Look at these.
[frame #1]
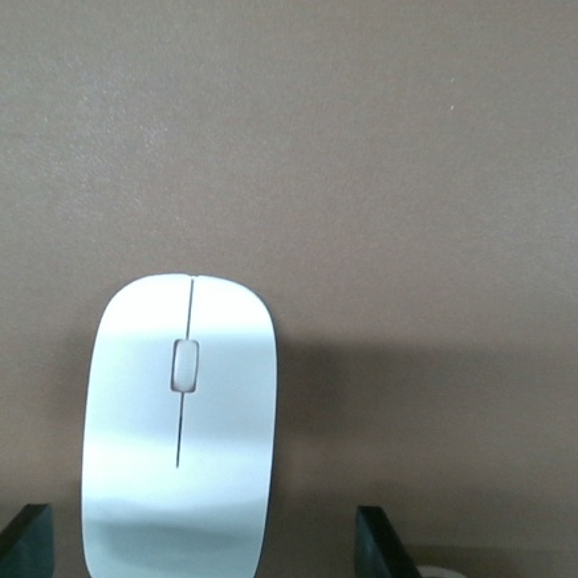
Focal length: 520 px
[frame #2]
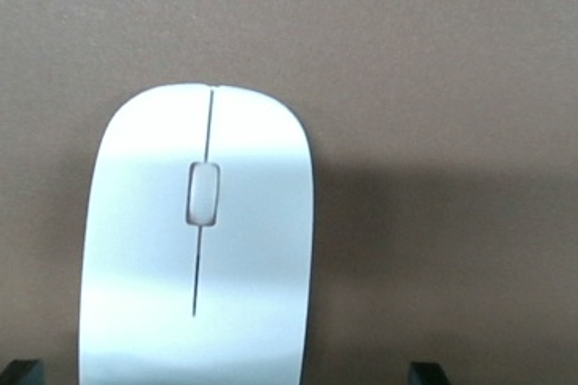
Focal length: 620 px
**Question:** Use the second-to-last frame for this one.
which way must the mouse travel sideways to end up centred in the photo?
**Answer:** right

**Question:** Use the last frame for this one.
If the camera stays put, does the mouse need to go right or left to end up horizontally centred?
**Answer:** right

